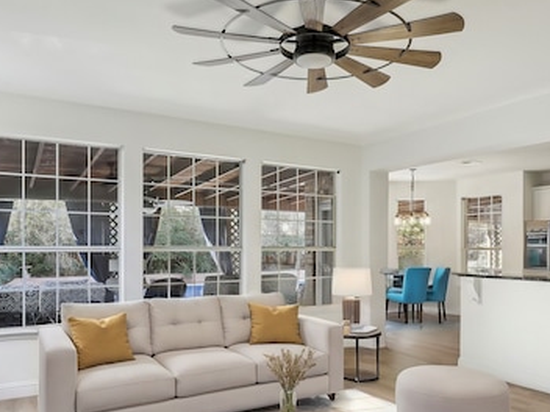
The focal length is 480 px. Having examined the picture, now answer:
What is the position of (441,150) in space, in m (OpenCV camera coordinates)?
(1.75, -0.57, 5.14)

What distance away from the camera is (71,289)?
4.42 metres

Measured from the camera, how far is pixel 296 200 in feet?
19.4

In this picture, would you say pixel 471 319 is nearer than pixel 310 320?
No

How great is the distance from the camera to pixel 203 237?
203 inches

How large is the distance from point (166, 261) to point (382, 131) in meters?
2.81

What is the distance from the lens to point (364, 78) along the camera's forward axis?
111 inches

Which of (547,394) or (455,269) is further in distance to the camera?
(455,269)

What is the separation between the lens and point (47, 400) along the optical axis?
2.83 m

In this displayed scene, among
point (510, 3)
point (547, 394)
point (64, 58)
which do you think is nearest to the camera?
point (510, 3)

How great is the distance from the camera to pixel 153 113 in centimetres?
481

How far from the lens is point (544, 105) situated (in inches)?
162

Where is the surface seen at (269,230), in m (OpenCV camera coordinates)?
(-0.06, 0.29, 5.66)

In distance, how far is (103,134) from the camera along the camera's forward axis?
4.58m

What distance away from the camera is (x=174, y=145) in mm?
4937

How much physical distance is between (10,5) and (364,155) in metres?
4.45

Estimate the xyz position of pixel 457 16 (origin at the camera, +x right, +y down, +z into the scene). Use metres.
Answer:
(0.78, -0.81, 2.12)

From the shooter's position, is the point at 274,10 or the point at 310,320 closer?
the point at 274,10

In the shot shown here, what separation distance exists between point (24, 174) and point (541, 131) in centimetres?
449

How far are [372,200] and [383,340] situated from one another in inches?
71.3

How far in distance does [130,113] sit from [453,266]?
670cm

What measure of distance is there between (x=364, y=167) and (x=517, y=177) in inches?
124

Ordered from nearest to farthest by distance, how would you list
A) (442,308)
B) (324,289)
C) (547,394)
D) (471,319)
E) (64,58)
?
(64,58), (547,394), (471,319), (324,289), (442,308)
